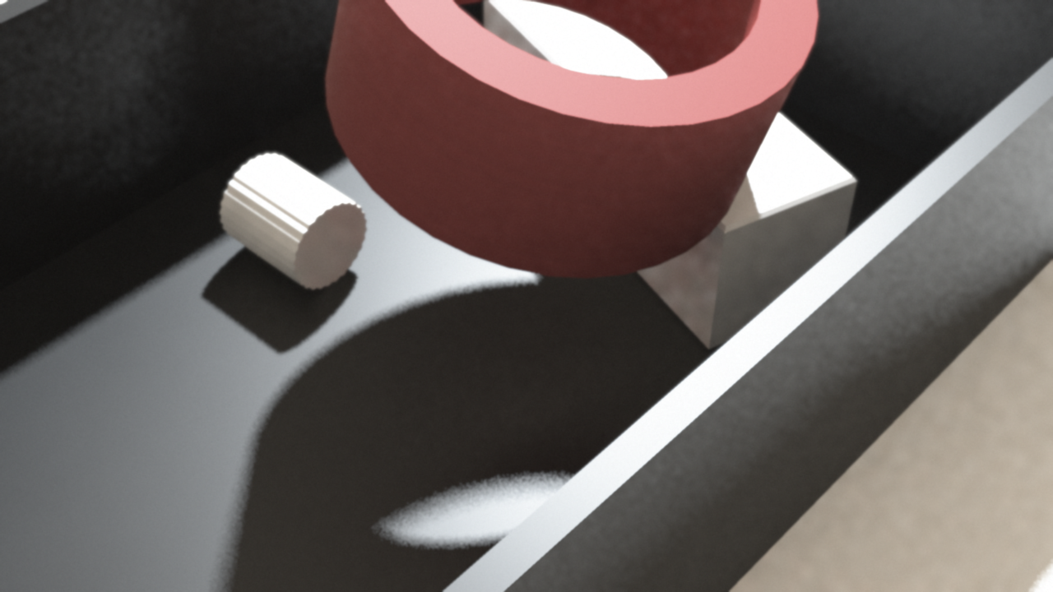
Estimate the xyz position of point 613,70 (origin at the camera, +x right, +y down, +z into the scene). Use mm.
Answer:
(23, -59, 394)

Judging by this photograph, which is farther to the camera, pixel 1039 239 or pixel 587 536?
pixel 1039 239

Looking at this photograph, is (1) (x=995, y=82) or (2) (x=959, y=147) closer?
(2) (x=959, y=147)

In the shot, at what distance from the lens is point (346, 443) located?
354 mm

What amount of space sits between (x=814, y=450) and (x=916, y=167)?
0.135 m

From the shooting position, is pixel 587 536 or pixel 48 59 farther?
pixel 48 59

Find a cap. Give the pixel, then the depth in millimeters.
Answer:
(293, 220), 377 millimeters

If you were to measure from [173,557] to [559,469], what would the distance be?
8.8cm

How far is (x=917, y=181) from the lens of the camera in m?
0.312

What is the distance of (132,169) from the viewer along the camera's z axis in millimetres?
405

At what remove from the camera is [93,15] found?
1.213 feet

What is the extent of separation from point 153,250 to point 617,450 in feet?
0.614

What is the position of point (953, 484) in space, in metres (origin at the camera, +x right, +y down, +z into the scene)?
(0.099, 0.044, 0.351)

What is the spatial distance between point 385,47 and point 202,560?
118mm

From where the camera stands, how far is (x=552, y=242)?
320mm

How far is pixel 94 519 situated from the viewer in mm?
337

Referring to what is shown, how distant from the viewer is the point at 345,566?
32.8 centimetres

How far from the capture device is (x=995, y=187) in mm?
335
